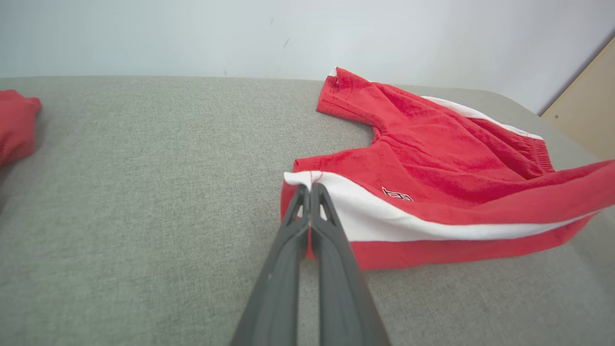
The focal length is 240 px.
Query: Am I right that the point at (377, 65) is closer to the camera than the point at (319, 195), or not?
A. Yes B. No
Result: B. No
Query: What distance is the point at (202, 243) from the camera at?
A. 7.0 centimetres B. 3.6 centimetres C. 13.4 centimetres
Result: C. 13.4 centimetres
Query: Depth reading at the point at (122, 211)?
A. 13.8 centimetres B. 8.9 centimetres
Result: A. 13.8 centimetres
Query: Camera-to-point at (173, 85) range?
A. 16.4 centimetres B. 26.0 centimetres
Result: B. 26.0 centimetres
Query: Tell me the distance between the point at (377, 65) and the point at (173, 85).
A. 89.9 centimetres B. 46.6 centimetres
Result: B. 46.6 centimetres
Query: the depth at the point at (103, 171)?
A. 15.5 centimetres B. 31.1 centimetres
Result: A. 15.5 centimetres
